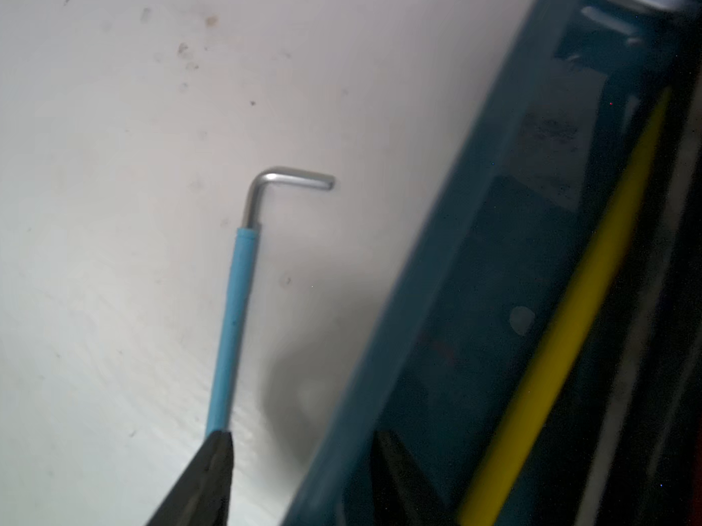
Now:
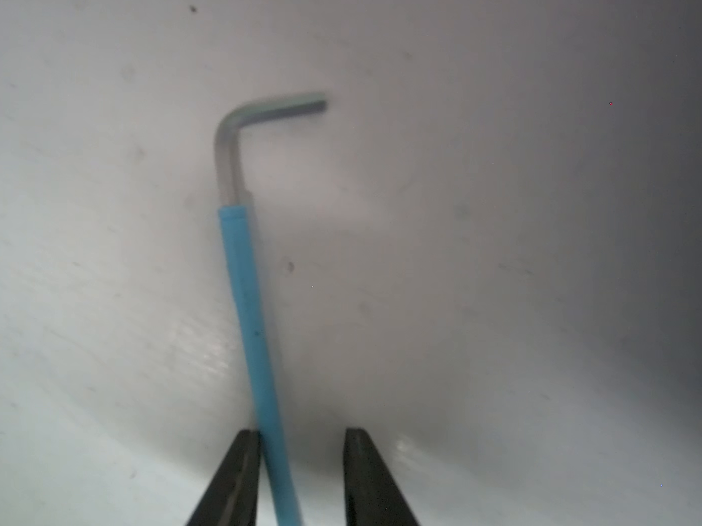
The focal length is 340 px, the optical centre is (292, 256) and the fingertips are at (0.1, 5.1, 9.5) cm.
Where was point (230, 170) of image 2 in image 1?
[250, 205]
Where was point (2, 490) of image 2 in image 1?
[27, 428]
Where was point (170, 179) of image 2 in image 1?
[214, 206]
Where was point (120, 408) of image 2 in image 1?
[137, 371]
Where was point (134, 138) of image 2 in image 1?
[197, 175]
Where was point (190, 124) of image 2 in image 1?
[237, 173]
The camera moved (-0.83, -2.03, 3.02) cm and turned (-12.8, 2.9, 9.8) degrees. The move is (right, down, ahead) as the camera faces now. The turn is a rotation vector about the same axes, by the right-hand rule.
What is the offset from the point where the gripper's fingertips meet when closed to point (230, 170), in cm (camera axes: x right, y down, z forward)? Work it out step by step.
Match in image 1: (250, 205)
Lens distortion: small
Without the rotation = (250, 205) rotated by (12.8, -2.9, -9.8) degrees = (214, 133)
Shift in y = 133 − 170 = -37 px
Pixels from centre = 133 − 256 = -123 px
Depth = (focal length × move down − pixels from centre × move ahead) ÷ shift = (340 × (-2.03) − (-123) × 3.02) ÷ (-37) = (-690.2 − (-371.46)) ÷ (-37) = -318.74 ÷ (-37) = 8.6 cm
Right of the camera ≈ -1.6 cm
Down from the camera ≈ -2.0 cm
Offset = (right, down, depth) − fingertips = (-1.6, -2.0, 8.6) − (0.1, 5.1, 9.5) = (-1.7, -7.1, -0.9) cm
Between the fingers? no
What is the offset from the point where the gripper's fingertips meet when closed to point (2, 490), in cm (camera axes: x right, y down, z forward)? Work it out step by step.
Match in image 1: (27, 428)
Lens distortion: small
Without the rotation = (27, 428) rotated by (12.8, -2.9, -9.8) degrees = (51, 386)
Shift in y = 386 − 490 = -104 px
Pixels from centre = 386 − 256 = 130 px
Depth = (focal length × move down − pixels from centre × move ahead) ÷ shift = (340 × (-2.03) − 130 × 3.02) ÷ (-104) = (-690.2 − 392.6) ÷ (-104) = -1082.8 ÷ (-104) = 10.4 cm
Right of the camera ≈ -8.9 cm
Down from the camera ≈ 6.7 cm
Offset = (right, down, depth) − fingertips = (-8.9, 6.7, 10.4) − (0.1, 5.1, 9.5) = (-9.0, 1.6, 0.9) cm
Between the fingers? no
